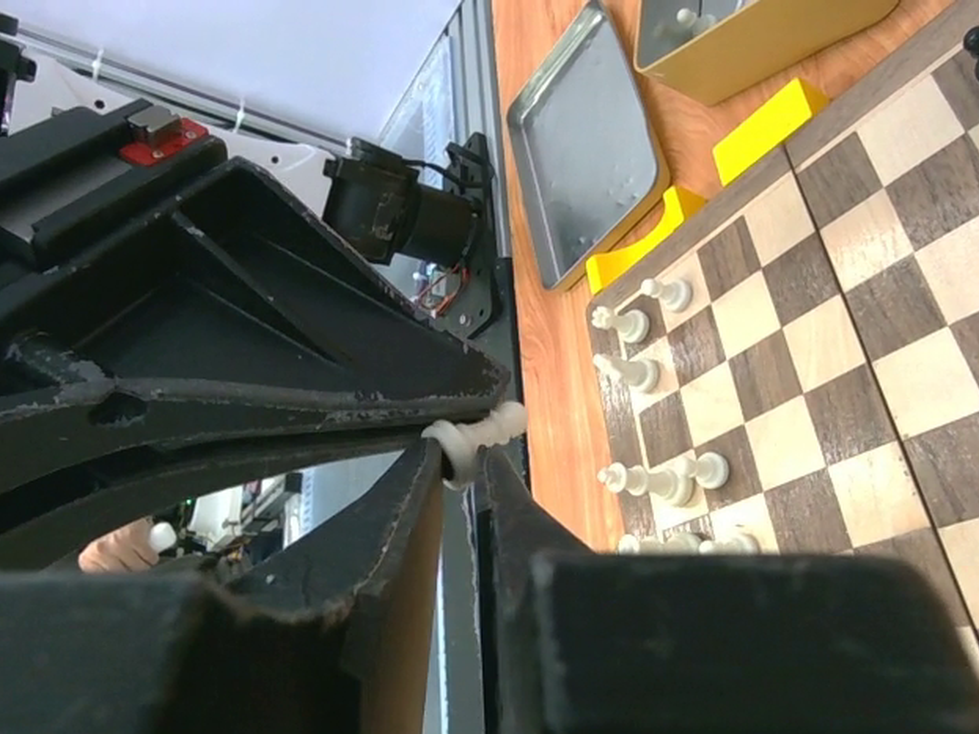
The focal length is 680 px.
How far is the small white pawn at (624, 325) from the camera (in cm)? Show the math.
Actual span ≈ 3.1 cm
Opposite edges: (592, 322), (648, 328)
Apparent span = √((648 - 592)² + (328 - 322)²) = 56 px
Distance from the camera = focal length × actual span / apparent span = 680 × 3.1 / 56 = 37.6 cm
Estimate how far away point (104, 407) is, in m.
0.116
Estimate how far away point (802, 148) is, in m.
0.287
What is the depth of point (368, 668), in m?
0.063
